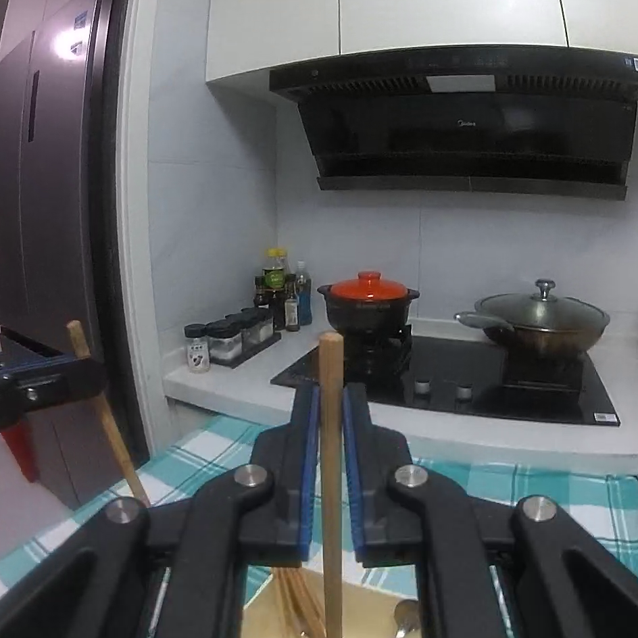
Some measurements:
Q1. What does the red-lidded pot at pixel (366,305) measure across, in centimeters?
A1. Approx. 19.9 centimeters.

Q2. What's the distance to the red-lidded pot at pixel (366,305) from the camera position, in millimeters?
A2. Approx. 937 millimeters.

